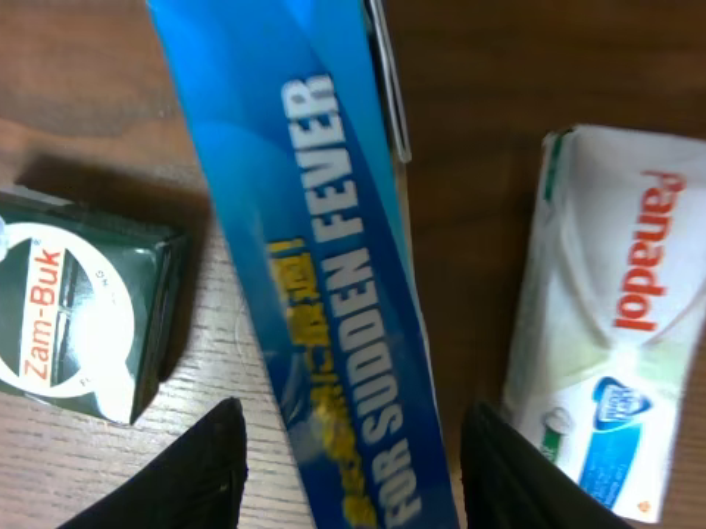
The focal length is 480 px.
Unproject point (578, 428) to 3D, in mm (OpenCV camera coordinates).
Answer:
(69, 50, 144)

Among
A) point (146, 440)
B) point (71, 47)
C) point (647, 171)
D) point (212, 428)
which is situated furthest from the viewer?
point (146, 440)

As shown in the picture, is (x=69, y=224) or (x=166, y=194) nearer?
(x=69, y=224)

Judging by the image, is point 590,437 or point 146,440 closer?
point 590,437

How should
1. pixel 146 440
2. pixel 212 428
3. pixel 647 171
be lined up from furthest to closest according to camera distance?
pixel 146 440, pixel 647 171, pixel 212 428

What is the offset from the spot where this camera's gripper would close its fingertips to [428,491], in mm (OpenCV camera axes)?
(11, -3, -29)

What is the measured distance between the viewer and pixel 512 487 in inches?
2.65

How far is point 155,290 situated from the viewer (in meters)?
0.14

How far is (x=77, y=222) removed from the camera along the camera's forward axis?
0.14 meters

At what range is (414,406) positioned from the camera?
0.06 metres

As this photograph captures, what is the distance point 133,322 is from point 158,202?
4.2cm

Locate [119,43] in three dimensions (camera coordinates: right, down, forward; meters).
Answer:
(-0.074, -0.070, 0.149)

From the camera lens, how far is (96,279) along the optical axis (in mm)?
141

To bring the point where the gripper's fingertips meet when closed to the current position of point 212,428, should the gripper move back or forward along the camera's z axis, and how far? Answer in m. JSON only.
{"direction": "back", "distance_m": 0.017}

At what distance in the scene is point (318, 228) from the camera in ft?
0.18

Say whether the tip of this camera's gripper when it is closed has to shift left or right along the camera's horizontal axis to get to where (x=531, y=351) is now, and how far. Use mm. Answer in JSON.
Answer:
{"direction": "right", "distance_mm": 55}

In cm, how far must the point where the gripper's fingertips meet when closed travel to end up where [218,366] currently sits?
9.6

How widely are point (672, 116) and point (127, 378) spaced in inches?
7.57

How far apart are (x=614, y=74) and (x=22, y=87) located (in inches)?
7.45

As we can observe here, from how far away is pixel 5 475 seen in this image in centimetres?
19.0

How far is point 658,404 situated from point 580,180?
71 mm

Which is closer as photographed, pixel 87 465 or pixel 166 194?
pixel 166 194

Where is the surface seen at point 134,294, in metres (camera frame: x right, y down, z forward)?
(-0.065, 0.009, 0.142)

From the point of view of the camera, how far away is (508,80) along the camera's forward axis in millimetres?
150

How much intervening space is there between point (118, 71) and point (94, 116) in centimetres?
1.7

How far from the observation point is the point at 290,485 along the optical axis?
189mm

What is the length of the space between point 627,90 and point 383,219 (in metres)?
0.14
